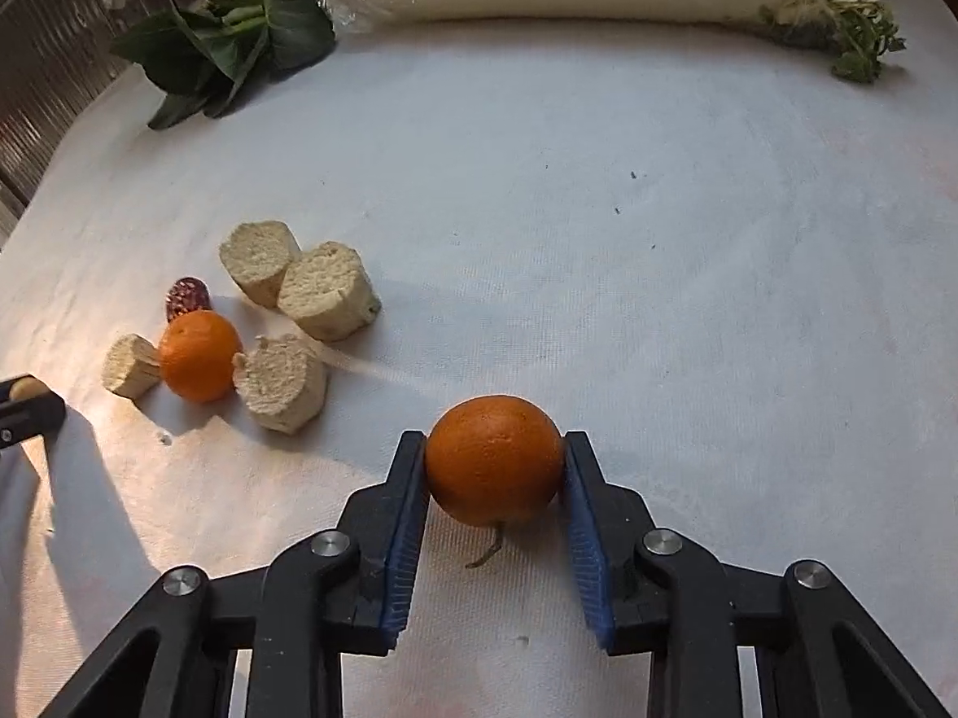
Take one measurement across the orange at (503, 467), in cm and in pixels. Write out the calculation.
True size: about 3.2 cm
Edge pixels: (436, 501), (561, 439)
Size in pixels = sqrt((561 - 436)^2 + (501 - 439)^2) = 140 px
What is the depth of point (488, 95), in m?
0.221
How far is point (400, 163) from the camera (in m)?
0.206
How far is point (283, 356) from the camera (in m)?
0.143
